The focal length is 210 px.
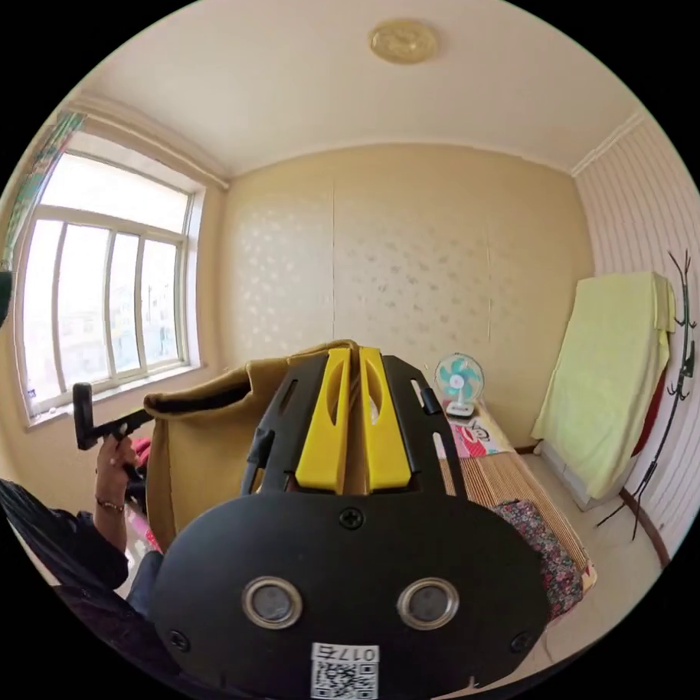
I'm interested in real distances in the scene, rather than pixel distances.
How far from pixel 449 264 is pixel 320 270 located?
128.0 cm

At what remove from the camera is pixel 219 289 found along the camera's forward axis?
2.422 meters

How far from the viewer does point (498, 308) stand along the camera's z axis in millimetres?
1771

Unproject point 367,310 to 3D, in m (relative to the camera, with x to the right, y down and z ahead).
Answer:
(0.175, -0.384, 2.065)

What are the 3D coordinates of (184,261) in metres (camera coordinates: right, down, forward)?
(-2.090, -1.115, 2.098)

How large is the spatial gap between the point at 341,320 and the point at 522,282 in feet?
6.198

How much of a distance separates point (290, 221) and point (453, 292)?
1866 mm

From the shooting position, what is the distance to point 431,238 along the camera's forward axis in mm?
1801

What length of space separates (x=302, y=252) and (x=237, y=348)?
139.7 centimetres

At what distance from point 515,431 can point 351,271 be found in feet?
8.313

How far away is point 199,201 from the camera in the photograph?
1957 millimetres

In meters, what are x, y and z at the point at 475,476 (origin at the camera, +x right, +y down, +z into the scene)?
(0.727, 0.730, 0.984)

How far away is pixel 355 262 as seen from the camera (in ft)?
6.588

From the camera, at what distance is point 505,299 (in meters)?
1.734

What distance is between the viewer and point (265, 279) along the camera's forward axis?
2.253 m

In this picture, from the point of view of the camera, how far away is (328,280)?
2.096m

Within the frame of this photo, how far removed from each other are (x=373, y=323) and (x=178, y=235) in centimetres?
262.4

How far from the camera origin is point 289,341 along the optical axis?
90.52 inches
